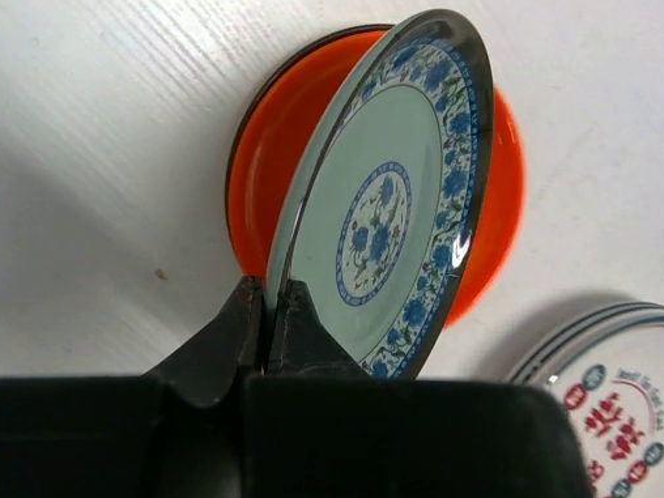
the depth at the point at (484,485)? Tell me briefly. Answer: Along the camera's viewing axis, the point at (484,485) is 3.1cm out.
The point at (591,310) closer than 70cm to the lens? Write 1 for yes and 0 for no. Answer: 1
Quick one: depth of the point at (47,247)? Tell me briefly. Answer: From the viewpoint of this photo, the point at (47,247) is 21.3cm away.
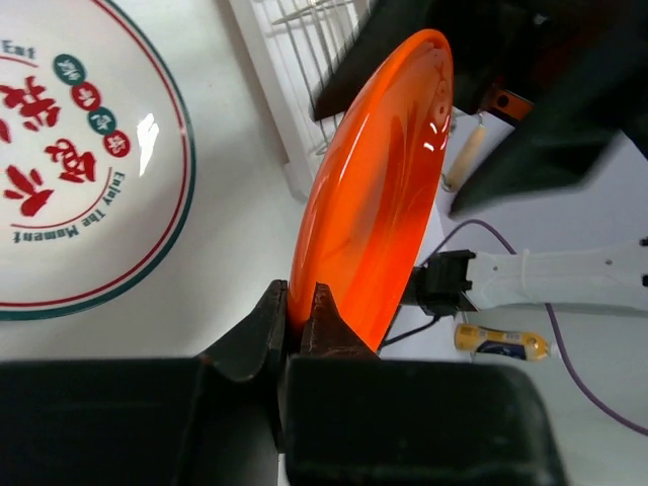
the depth at the point at (319,219)? Tell me briefly. Answer: Along the camera's viewing axis, the point at (319,219) is 10.4cm out.
The point at (44,68) closer than 10cm to the lens? Write 1 for yes and 0 for no. Answer: 0
Quick one: depth of the point at (420,134)? Tell me briefly. Answer: From the viewpoint of this photo, the point at (420,134) is 19.0cm away.
